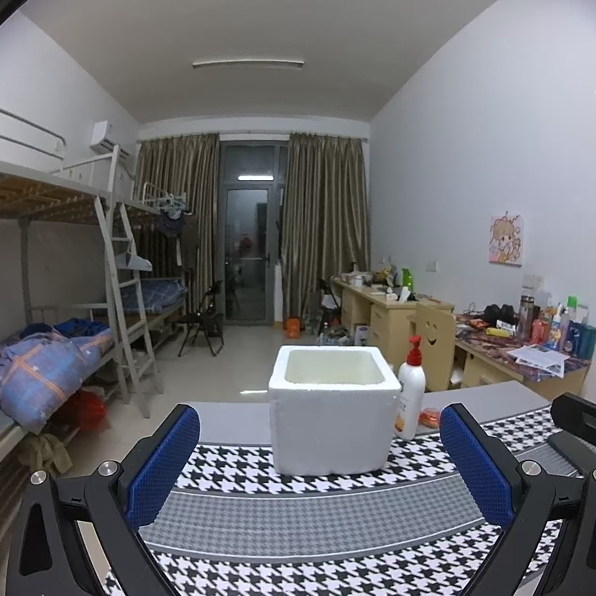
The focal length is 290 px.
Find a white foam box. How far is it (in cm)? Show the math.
Position in the image: (333, 398)
Edge pixels: (269, 410), (396, 410)
Size in the image = 396 − 269 = 127 px
Physical size ≈ 17.0 cm
Depth = focal length × physical size / size in the image = 290 × 17.0 / 127 = 38.8 cm
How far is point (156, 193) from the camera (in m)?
3.223
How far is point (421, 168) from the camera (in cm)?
234.7
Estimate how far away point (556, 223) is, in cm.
103.7
